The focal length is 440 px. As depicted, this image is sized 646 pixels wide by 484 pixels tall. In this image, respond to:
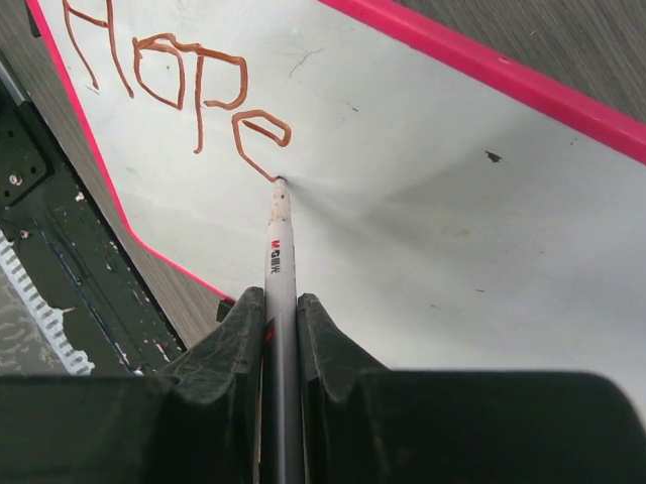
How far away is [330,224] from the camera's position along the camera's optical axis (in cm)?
19.4

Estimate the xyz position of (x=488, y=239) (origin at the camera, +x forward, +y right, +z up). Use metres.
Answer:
(0.153, 0.056, 0.001)

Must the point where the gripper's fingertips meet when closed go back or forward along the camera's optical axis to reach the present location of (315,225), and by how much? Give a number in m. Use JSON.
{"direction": "forward", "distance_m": 0.051}

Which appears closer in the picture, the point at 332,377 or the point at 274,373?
the point at 332,377

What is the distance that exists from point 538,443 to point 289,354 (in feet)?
0.269

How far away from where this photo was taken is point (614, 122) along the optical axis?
0.103m

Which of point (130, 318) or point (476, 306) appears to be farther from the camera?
point (130, 318)

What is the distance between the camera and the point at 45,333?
1.368ft

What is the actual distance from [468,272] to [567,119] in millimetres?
77

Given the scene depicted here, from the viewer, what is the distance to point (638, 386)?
0.186m

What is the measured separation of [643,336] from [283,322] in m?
0.132

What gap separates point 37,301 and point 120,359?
104mm

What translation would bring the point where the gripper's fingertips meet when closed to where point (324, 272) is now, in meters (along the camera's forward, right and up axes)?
(0.084, 0.015, 0.004)

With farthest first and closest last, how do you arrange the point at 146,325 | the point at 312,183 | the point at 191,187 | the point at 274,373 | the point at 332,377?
1. the point at 146,325
2. the point at 191,187
3. the point at 312,183
4. the point at 274,373
5. the point at 332,377

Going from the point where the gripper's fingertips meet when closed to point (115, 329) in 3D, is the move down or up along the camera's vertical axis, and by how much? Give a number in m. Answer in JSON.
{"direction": "down", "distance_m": 0.064}

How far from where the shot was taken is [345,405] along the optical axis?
0.041 meters

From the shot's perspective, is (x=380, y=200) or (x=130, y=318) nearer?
(x=380, y=200)

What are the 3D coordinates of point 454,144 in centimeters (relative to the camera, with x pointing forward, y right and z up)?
(13.0, 3.8, 2.8)

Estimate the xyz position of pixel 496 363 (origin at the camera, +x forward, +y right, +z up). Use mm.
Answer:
(220, 85, -60)

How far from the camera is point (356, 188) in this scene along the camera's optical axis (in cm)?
16.7

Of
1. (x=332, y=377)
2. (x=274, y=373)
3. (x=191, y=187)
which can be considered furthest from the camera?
(x=191, y=187)

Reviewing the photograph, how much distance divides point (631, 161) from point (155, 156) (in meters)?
0.197

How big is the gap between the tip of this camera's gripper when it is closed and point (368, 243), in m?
0.057

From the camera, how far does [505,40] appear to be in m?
0.312

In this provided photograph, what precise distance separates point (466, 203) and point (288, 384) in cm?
8.4

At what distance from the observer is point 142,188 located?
0.260m

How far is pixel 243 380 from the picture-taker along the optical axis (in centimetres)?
7.6
